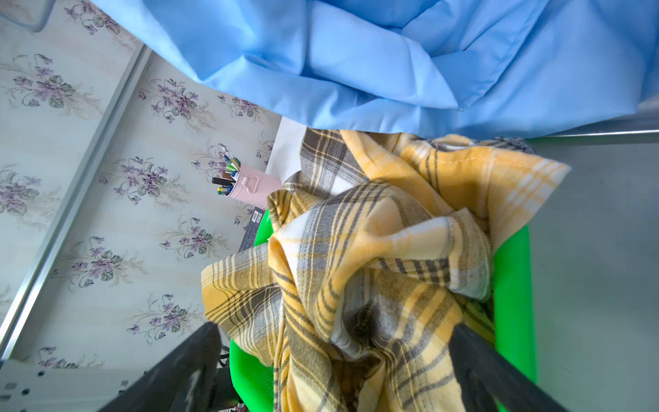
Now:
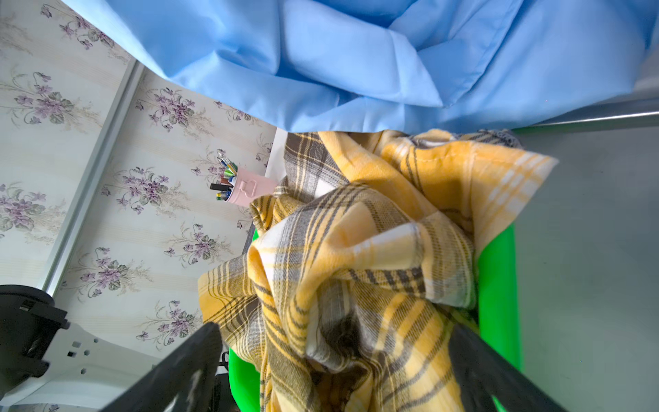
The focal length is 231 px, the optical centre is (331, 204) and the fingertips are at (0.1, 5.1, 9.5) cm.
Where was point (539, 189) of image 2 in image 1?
[553, 193]
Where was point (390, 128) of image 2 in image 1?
[405, 131]
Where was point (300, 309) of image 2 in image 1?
[334, 293]
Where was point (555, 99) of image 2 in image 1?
[564, 113]
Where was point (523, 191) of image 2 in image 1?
[540, 194]
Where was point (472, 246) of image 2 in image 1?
[490, 243]
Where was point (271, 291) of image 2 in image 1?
[294, 280]
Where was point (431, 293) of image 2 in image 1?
[455, 282]
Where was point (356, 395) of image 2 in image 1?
[368, 383]
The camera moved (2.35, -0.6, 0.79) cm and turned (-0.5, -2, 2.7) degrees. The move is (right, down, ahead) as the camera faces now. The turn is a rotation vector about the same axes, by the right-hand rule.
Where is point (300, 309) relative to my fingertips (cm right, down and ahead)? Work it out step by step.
Same point in image 1: (334, 293)
Lens distortion: small
Corrected for the turn = (334, 293) rotated by (0.5, 2, -2.7) degrees = (346, 290)
Shift in x = 346 - 300 = 46 px
Pixels from centre = 346 - 331 = 15 px
Depth = (focal length × move right - pixels from centre × move ahead) / shift = (231 × 2.35 - 15 × 0.79) / 46 = (542.85 - 11.85) / 46 = 531 / 46 = 11.5 cm
Right of the camera ≈ -1.6 cm
Down from the camera ≈ 4.9 cm
From the fingertips = (right, down, depth) - fingertips = (-1.6, 4.9, 11.5) - (0.1, 5.1, 9.5) = (-1.7, -0.2, 2.0) cm
Would the fingertips close on that exact spot? no
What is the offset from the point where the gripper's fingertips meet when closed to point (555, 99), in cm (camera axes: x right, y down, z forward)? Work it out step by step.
Same point in image 1: (564, 113)
Lens distortion: small
Corrected for the turn = (564, 113) rotated by (0.5, 2, -2.7) degrees = (577, 96)
Shift in x = 577 - 555 = 22 px
Pixels from centre = 577 - 331 = 246 px
Depth = (focal length × move right - pixels from centre × move ahead) / shift = (231 × 2.35 - 246 × 0.79) / 22 = (542.85 - 194.34) / 22 = 348.51 / 22 = 15.8 cm
Right of the camera ≈ 15.4 cm
Down from the camera ≈ -6.8 cm
From the fingertips = (right, down, depth) - fingertips = (15.4, -6.8, 15.8) - (0.1, 5.1, 9.5) = (15.3, -11.9, 6.3) cm
Would the fingertips close on that exact spot? no
